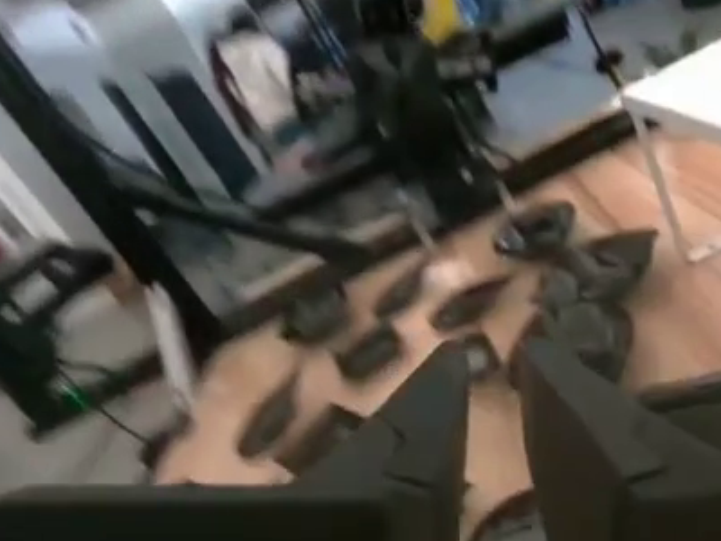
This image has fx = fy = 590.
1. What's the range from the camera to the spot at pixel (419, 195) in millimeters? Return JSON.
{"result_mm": 791}
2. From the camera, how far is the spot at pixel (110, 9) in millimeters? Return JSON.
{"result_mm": 4182}
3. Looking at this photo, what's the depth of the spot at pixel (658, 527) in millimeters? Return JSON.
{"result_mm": 50}
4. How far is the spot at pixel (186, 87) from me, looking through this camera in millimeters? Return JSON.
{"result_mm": 4269}
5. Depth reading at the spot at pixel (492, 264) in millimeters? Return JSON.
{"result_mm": 569}
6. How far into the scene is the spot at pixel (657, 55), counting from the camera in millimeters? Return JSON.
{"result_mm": 578}
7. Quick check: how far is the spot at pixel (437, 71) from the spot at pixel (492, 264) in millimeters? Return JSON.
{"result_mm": 191}
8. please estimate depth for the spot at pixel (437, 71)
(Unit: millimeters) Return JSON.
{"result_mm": 534}
